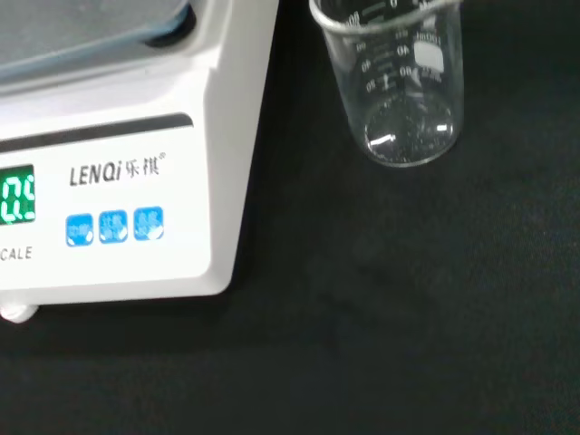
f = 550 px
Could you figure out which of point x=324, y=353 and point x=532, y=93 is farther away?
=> Of point x=324, y=353 and point x=532, y=93, the camera is farther from point x=532, y=93.
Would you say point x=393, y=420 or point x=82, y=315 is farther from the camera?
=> Of point x=393, y=420 and point x=82, y=315, the more distant from the viewpoint is point x=82, y=315.
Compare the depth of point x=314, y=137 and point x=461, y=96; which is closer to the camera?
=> Of point x=461, y=96 and point x=314, y=137, the one nearer the lens is point x=461, y=96.
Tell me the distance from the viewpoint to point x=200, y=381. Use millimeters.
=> Point x=200, y=381 lies at roughly 216 mm from the camera.
